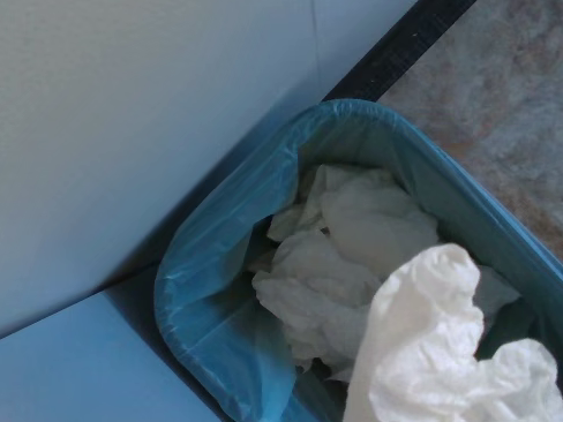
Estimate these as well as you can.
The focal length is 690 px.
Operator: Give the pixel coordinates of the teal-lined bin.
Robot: (214, 309)
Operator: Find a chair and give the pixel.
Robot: not in view
